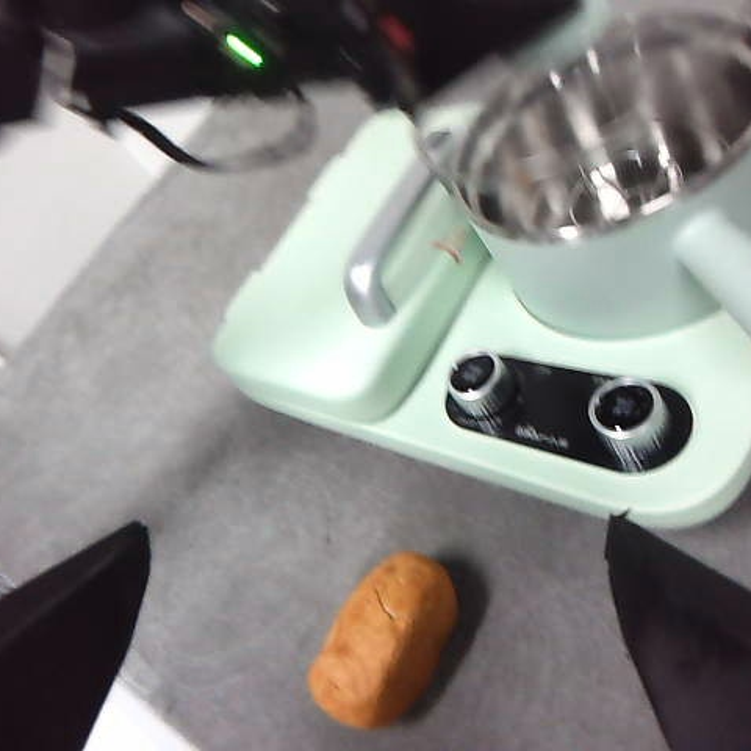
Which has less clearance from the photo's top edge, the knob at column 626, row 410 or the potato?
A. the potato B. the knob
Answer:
B.
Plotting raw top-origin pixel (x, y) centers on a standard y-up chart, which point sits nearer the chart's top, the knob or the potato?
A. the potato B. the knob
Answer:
A.
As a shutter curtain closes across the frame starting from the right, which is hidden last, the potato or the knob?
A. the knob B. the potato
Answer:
B.
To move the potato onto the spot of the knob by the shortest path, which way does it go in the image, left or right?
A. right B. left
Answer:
A.
